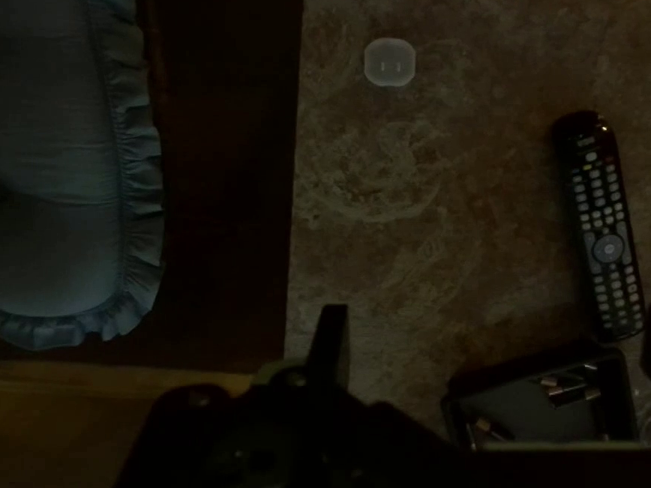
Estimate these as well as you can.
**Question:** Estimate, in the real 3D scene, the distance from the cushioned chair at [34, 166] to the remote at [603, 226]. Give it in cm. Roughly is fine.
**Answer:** 56 cm

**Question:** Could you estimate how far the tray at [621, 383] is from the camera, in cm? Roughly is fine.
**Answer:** 50 cm

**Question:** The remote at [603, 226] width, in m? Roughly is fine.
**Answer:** 0.04 m

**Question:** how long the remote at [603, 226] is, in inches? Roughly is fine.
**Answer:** 8 in

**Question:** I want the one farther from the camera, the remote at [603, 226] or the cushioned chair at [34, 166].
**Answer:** the cushioned chair

